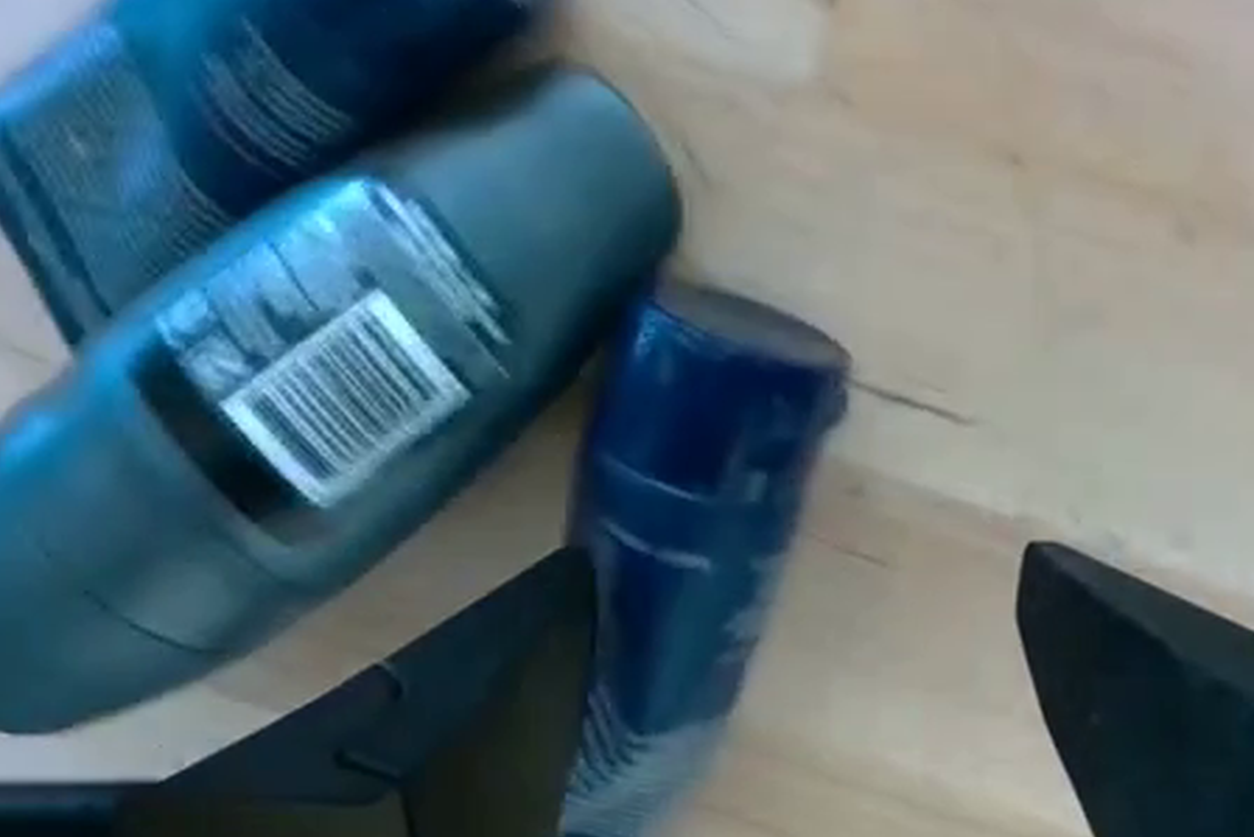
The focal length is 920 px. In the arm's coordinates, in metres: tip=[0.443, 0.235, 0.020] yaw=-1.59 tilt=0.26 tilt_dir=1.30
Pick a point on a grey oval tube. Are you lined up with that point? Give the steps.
Grey oval tube: at (270, 421)
Spot straight below the gripper: (855, 523)
Gap right in the picture ≈ -0.062 m
Gap up in the picture ≈ 0.021 m
Picture right, in the arm's axes = (cos(yaw), sin(yaw)) = (cos(-1.59), sin(-1.59)) = (-0.019, -1.000)
Picture up, in the arm's axes = (-sin(yaw), cos(yaw)) = (1.000, -0.019)
Move = gap right × picture right + gap up × picture up = -0.062 × (-0.019, -1.000) + 0.021 × (1.000, -0.019) = (0.022, 0.062) m
Target = tip + move = (0.443, 0.235) + (0.022, 0.062) = (0.465, 0.297) m
Length of the move = √(0.022² + 0.062²) = 0.066 m
Lined up (within 0.02 m)? 0.066 ≥ 0.02, so no
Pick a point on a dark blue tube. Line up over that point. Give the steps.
Dark blue tube: at (687, 558)
Spot straight below the gripper: (855, 523)
Gap right in the picture ≈ -0.015 m
Gap up in the picture ≈ 0.006 m (as if seen from straight overhead; perspective puts the point's pixel below the landing spot)
Picture right, in the arm's axes = (cos(yaw), sin(yaw)) = (cos(-1.59), sin(-1.59)) = (-0.019, -1.000)
Picture up, in the arm's axes = (-sin(yaw), cos(yaw)) = (1.000, -0.019)
Move = gap right × picture right + gap up × picture up = -0.015 × (-0.019, -1.000) + 0.006 × (1.000, -0.019) = (0.006, 0.015) m
Target = tip + move = (0.443, 0.235) + (0.006, 0.015) = (0.449, 0.250) m
Length of the move = √(0.006² + 0.015²) = 0.016 m
Lined up before moving (within 0.02 m)? 0.016 < 0.02, so yes
